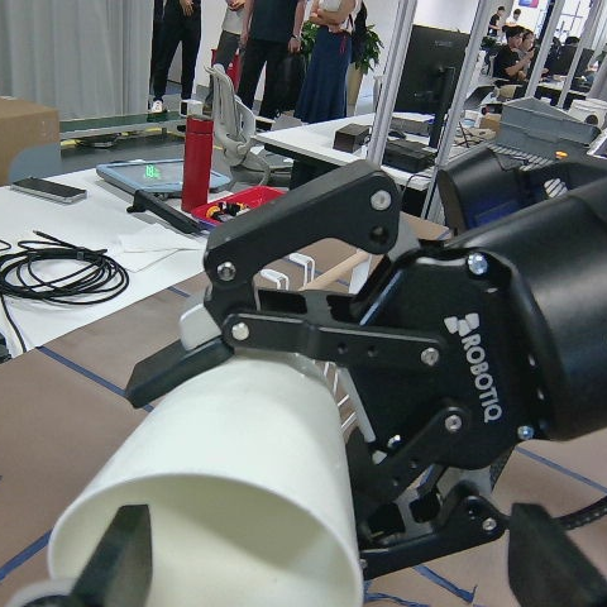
Is the white cup seen at (234, 462) found on the right side of the jaws from the camera's view? (yes/no)
No.

As the gripper's camera sees it, which way, up or down, to aim at the white cup seen at (234, 462)?
Up.

